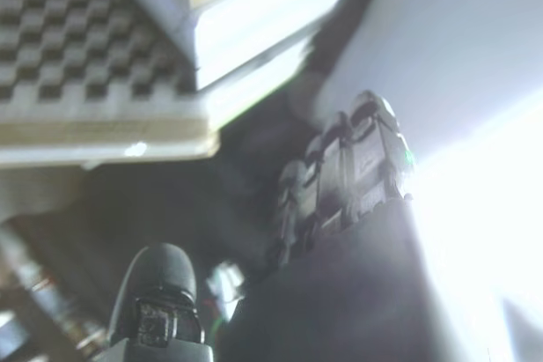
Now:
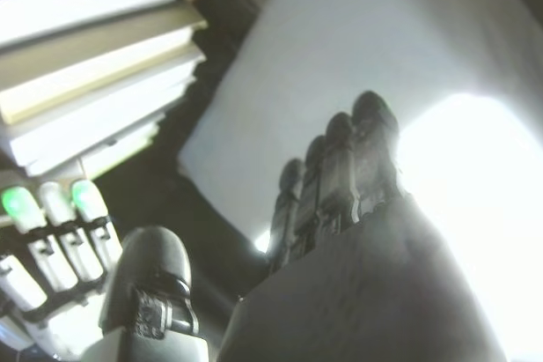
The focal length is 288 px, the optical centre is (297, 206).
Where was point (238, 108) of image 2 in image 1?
[389, 26]
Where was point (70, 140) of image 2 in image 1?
[239, 43]
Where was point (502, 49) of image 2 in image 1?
out of view
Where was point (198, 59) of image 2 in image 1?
out of view
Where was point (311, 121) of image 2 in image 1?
[496, 20]
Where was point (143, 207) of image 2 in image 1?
[277, 157]
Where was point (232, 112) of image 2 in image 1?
[381, 33]
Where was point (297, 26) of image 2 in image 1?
out of view
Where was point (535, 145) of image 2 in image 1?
out of view
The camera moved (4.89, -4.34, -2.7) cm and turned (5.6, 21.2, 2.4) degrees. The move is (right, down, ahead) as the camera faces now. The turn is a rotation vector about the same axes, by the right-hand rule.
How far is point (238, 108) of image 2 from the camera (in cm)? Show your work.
In image 1: (389, 26)
Lens distortion: small
With the camera's turn undone = (389, 26) rotated by (-5.6, -21.2, -2.4) degrees = (271, 68)
Disparity in y = 68 - 108 = -40 px
Pixels from centre = 68 - 206 = -138 px
Depth = (focal length × move down - pixels from centre × move ahead) / disparity = (288 × (-4.34) - (-138) × (-2.7)) / (-40) = (-1249.92 - 372.6) / (-40) = -1622.52 / (-40) = 40.6 cm
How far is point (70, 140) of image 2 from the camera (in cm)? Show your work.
In image 1: (239, 43)
Lens distortion: small
With the camera's turn undone = (239, 43) rotated by (-5.6, -21.2, -2.4) degrees = (112, 61)
Disparity in y = 61 - 140 = -79 px
Pixels from centre = 61 - 206 = -145 px
Depth = (focal length × move down - pixels from centre × move ahead) / disparity = (288 × (-4.34) - (-145) × (-2.7)) / (-79) = (-1249.92 - 391.5) / (-79) = -1641.42 / (-79) = 20.8 cm
